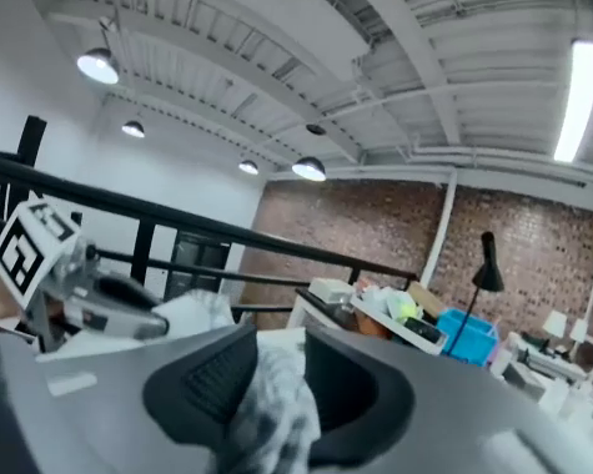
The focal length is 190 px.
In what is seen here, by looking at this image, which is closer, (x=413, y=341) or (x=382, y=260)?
(x=413, y=341)

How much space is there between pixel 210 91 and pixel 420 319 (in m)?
4.337

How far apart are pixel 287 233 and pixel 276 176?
213.5cm

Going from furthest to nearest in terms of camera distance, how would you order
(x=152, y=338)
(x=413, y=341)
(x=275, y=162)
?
(x=275, y=162), (x=413, y=341), (x=152, y=338)

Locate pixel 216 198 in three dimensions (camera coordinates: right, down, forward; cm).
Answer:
(-252.7, -122.0, 561.2)

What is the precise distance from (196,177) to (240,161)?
1.498 metres

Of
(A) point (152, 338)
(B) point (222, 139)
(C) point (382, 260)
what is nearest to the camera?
(A) point (152, 338)

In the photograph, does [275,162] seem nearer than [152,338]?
No

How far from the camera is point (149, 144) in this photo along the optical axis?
4.059 m

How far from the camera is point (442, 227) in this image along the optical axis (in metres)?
2.179

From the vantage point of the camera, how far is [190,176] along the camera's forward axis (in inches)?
195.92

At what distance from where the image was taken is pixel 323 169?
8.802ft

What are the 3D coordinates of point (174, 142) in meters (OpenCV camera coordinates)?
(-3.477, -2.738, 4.452)

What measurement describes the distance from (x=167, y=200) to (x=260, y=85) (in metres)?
4.329

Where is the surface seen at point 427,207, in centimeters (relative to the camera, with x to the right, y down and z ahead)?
(194.0, -42.7, 250.6)

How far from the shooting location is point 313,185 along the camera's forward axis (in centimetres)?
461.5

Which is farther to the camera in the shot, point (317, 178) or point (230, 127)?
point (230, 127)

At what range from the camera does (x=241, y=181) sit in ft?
19.450

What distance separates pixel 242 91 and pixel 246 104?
382 mm

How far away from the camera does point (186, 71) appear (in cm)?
229.0

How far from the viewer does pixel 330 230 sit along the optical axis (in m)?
3.882

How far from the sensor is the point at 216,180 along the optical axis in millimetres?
5459

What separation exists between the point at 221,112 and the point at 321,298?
442.2 centimetres
